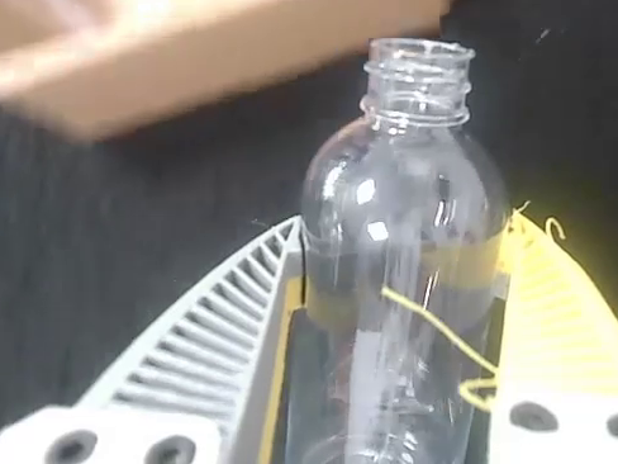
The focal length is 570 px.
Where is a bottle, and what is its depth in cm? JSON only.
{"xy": [405, 207], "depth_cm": 10.8}
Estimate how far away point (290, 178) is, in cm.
23.1
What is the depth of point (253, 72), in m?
0.23
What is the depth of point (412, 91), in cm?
11.0
